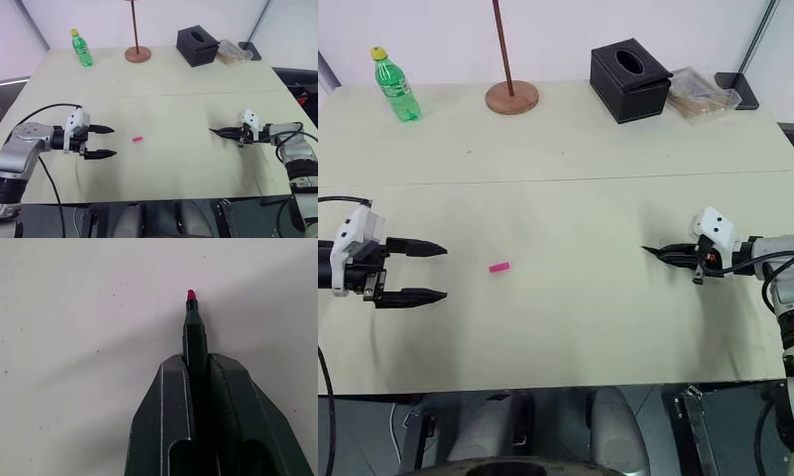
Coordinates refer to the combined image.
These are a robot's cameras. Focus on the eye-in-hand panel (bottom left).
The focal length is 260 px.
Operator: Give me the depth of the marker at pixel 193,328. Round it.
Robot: The marker at pixel 193,328 sits about 9 cm away.
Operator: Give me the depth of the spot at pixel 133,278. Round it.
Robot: The spot at pixel 133,278 sits about 12 cm away.
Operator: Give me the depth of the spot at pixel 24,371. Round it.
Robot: The spot at pixel 24,371 sits about 12 cm away.
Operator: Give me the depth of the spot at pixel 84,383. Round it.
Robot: The spot at pixel 84,383 sits about 11 cm away.
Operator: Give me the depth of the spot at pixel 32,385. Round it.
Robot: The spot at pixel 32,385 sits about 11 cm away.
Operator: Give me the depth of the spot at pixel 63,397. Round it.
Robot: The spot at pixel 63,397 sits about 11 cm away.
